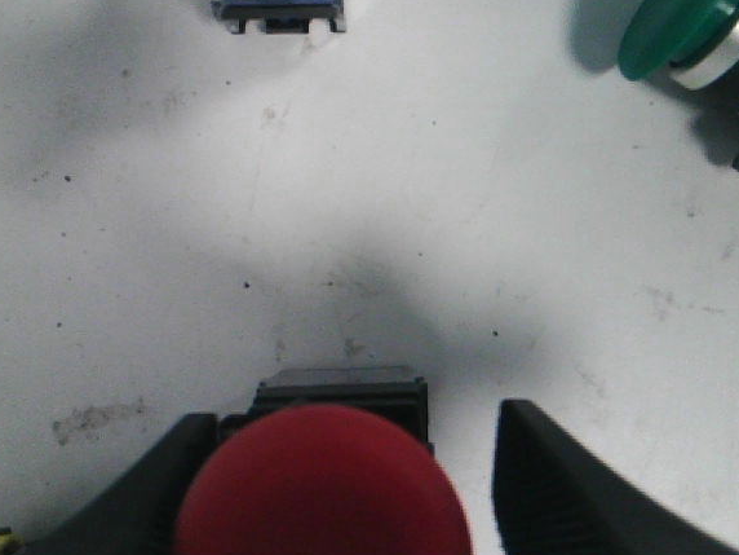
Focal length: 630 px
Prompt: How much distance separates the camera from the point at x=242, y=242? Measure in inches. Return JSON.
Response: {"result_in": 6.1}

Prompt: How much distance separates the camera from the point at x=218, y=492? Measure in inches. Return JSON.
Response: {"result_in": 3.0}

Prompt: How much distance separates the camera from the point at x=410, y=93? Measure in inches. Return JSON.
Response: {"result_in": 6.0}

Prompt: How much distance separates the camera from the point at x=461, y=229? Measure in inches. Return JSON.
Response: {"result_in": 6.1}

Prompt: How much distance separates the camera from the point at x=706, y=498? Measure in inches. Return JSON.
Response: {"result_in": 6.1}

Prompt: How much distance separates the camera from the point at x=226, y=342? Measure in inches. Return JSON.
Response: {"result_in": 6.1}

